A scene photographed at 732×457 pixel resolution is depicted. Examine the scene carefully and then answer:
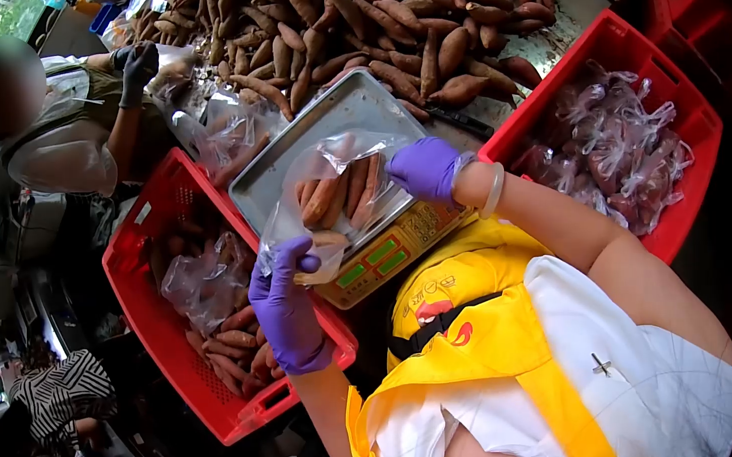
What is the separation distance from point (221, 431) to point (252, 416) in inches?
5.34

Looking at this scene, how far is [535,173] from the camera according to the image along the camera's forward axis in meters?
0.63

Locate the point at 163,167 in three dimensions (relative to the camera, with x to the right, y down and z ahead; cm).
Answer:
(-47.9, -15.6, 62.0)

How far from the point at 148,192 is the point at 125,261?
231 mm

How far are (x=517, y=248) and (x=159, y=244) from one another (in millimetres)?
806

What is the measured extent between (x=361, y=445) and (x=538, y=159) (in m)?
0.65

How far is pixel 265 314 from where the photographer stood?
303 mm

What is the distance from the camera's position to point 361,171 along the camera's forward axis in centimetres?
50.7

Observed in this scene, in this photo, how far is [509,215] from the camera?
0.33 meters

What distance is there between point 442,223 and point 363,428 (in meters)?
0.41

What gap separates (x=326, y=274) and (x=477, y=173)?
0.21 metres

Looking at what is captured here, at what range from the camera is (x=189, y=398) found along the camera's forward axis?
1.919 ft

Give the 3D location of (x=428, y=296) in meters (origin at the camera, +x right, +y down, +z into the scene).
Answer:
(0.080, 0.085, 0.381)

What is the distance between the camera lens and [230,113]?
0.52 meters

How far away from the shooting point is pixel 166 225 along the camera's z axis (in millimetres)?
677

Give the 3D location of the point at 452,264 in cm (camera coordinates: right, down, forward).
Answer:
(12.0, 4.9, 41.8)

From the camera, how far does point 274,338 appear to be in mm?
299

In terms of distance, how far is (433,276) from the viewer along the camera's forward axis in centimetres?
41.5
